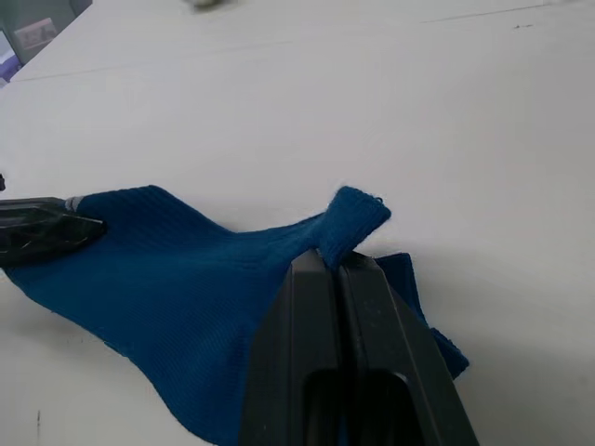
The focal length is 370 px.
The spot at 201,239 sits deeper in the scene than the spot at 369,299, by 12 cm.
A straight line from the spot at 275,302 to the spot at 369,299 would be 2 cm long.
Of the spot at 275,302 and the spot at 187,16, the more distant from the viewpoint is the spot at 187,16.
The actual distance between the spot at 39,294 and the spot at 84,215 is close to 5 cm.
The camera's distance to the spot at 39,294 comes out to 18 cm.
The spot at 84,215 has a depth from the camera of 19 cm.
